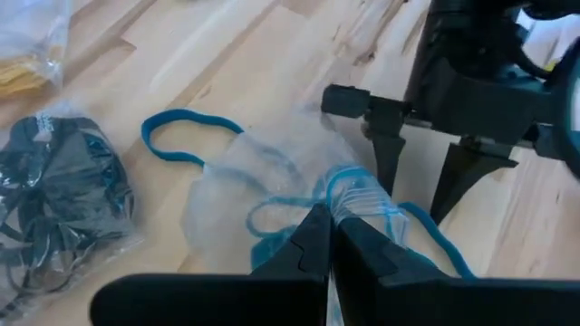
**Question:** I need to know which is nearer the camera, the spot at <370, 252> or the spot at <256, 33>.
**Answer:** the spot at <370, 252>

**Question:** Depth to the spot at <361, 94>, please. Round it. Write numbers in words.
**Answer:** twenty-two centimetres

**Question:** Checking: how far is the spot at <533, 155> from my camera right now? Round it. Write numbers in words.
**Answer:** twenty-nine centimetres

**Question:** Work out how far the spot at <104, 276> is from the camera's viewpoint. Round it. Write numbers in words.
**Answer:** twenty-three centimetres

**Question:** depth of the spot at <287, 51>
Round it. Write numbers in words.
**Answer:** thirty-two centimetres

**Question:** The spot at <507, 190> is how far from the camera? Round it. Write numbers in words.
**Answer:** twenty-eight centimetres

